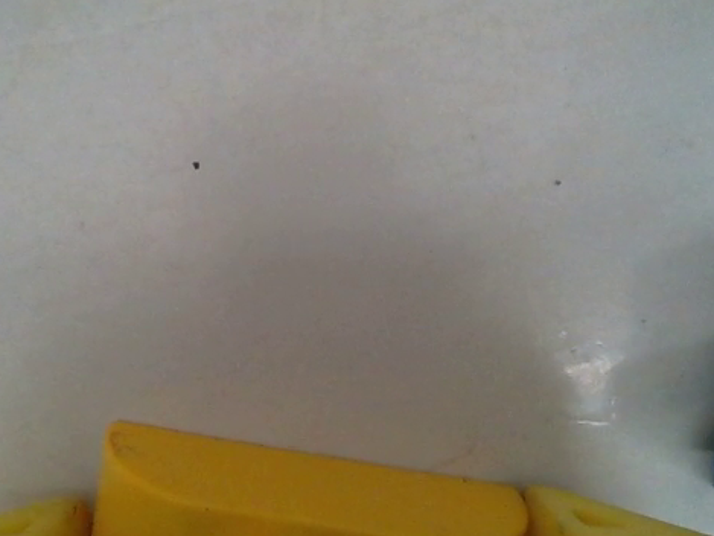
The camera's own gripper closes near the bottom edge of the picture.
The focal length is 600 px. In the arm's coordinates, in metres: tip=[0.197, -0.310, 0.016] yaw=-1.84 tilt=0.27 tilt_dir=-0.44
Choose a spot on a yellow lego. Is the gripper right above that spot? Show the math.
Yellow lego: at (303, 506)
Going straight down, the gripper lands at: (298, 523)
Error right in the image ≈ 0.000 m
Error up in the image ≈ 0.011 m
Image right, in the arm's axes = (cos(yaw), sin(yaw)) = (cos(-1.84), sin(-1.84)) = (-0.266, -0.964)
Image up, in the arm's axes = (-sin(yaw), cos(yaw)) = (0.964, -0.266)
Move = error right * image right + error up * image up = 0.000 * (-0.266, -0.964) + 0.011 * (0.964, -0.266) = (0.011, -0.003) m
Goal = tip + move = (0.197, -0.310) + (0.011, -0.003) = (0.208, -0.313) m
Distance to move = sqrt(0.011^2 + (-0.003)^2) = 0.011 m
Lined up (within 0.02 m)? 0.011 < 0.02, so yes
